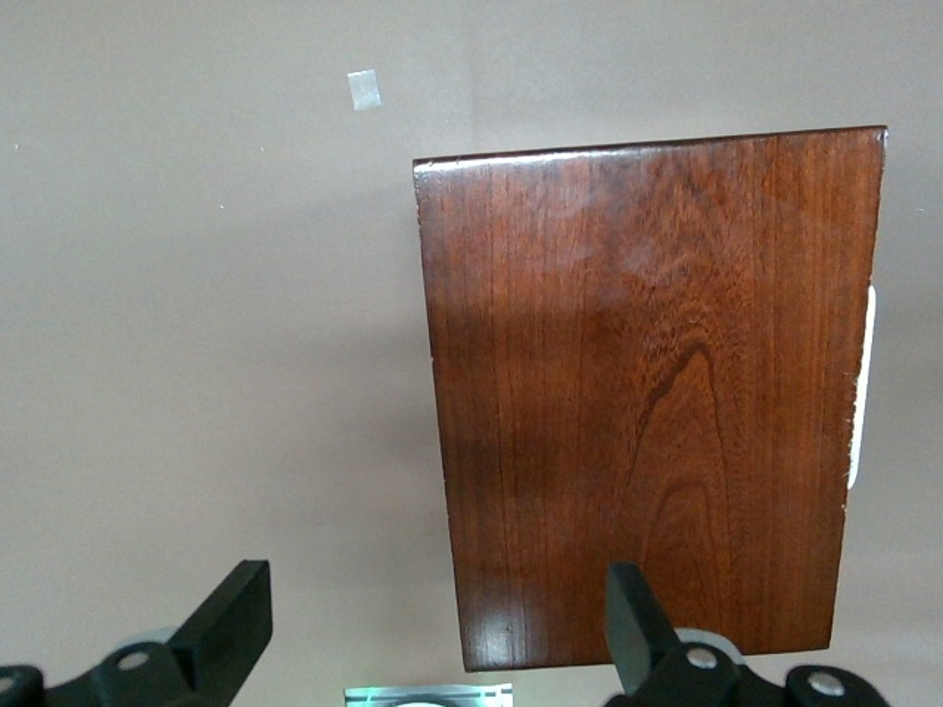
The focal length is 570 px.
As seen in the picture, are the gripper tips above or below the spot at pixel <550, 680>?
above
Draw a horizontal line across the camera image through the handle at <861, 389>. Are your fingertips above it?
nope
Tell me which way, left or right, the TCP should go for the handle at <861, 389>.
right
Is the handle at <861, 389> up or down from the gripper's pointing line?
up
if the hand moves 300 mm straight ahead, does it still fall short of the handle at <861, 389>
nope
